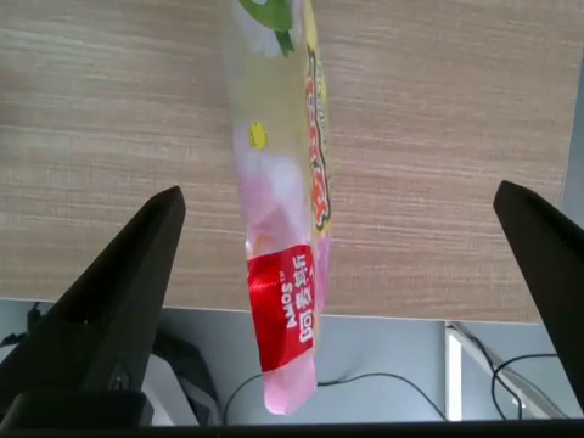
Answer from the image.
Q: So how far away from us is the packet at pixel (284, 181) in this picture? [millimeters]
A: 116
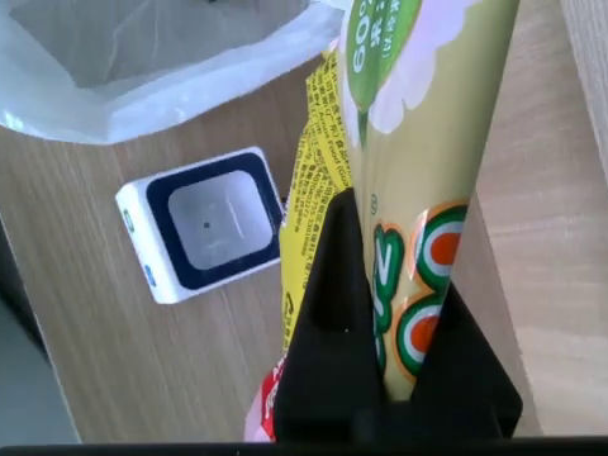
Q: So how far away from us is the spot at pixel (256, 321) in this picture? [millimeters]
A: 392
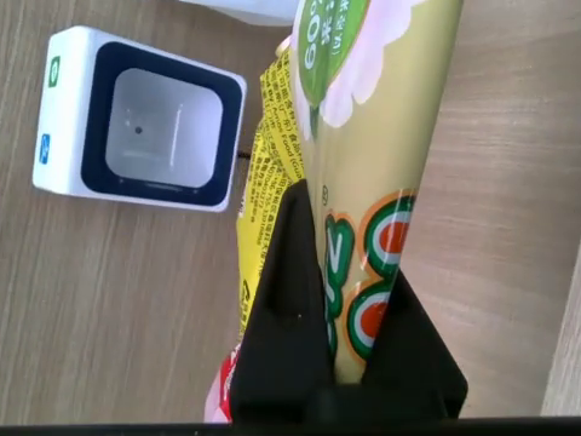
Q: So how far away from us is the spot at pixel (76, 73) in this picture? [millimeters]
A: 220
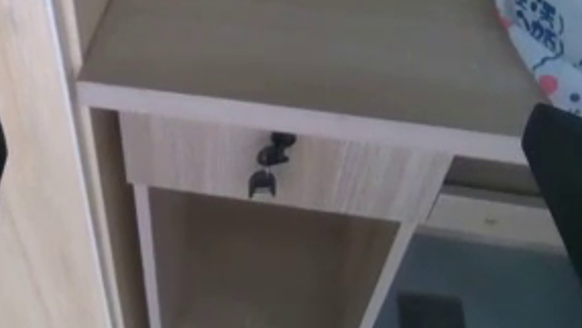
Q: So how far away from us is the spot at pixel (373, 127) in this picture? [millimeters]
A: 527
